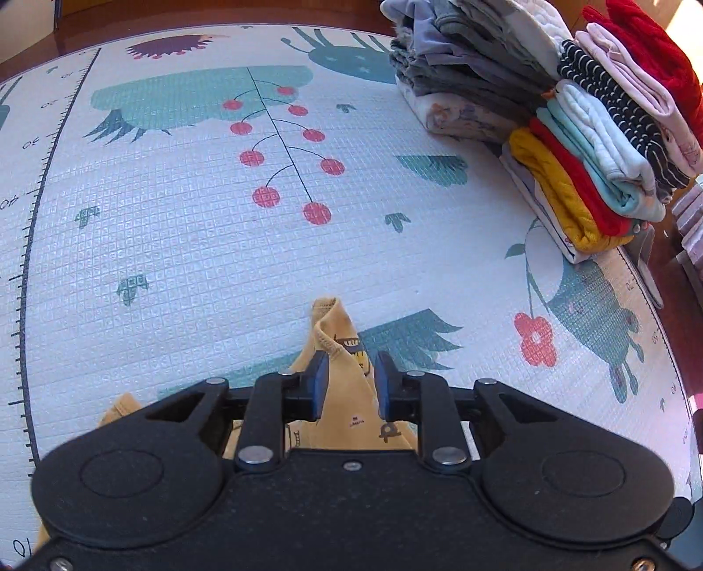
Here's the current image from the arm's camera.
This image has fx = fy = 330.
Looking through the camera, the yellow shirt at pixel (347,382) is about 18.5cm away.
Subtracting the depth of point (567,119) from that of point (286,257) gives -5.6cm.
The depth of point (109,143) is 24.5cm.
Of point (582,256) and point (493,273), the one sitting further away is point (582,256).
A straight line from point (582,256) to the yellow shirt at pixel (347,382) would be 35.1cm long.
